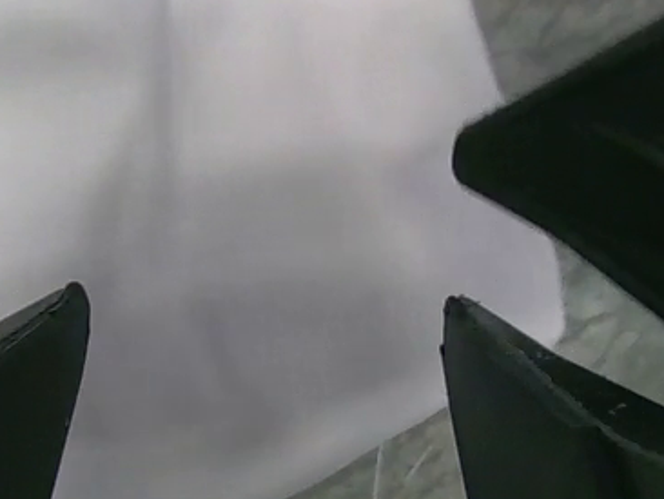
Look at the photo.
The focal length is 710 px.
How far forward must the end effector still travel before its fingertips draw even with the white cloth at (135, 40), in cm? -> 10.0cm
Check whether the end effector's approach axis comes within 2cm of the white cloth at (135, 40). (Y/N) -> N
